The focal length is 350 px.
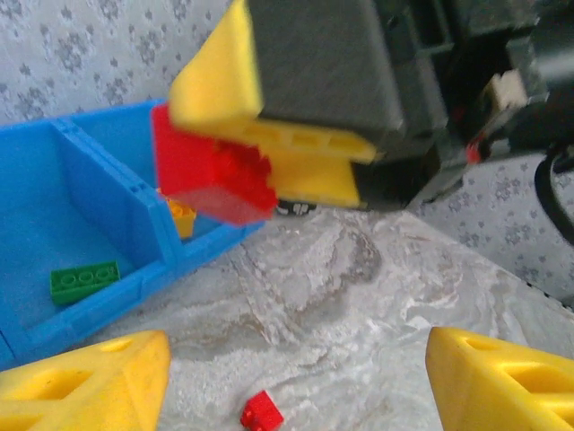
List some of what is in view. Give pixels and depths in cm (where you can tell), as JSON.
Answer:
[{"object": "small red lego", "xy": [262, 412], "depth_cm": 30.3}, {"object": "orange lego", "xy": [180, 216]}]

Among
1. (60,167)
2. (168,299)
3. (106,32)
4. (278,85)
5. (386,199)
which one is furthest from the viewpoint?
(106,32)

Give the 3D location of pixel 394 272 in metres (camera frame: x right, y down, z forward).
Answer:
(0.154, 0.085, 0.528)

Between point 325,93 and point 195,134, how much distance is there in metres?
0.04

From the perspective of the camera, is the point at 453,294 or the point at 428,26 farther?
the point at 453,294

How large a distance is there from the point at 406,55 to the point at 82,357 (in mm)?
105

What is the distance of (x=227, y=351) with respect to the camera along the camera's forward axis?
0.37m

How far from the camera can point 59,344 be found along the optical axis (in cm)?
30.2

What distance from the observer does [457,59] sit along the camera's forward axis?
9.5 cm

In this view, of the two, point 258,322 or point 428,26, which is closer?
point 428,26

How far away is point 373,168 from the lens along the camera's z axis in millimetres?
157

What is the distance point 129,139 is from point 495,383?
54.3 centimetres

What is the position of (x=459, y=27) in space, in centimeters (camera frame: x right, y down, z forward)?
(4.2, -4.7, 8.8)

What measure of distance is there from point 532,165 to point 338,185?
55.3 centimetres

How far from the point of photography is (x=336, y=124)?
0.09 m

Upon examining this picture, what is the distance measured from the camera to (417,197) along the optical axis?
141mm

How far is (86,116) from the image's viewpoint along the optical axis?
17.47 inches

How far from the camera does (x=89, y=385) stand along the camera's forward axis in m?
0.06
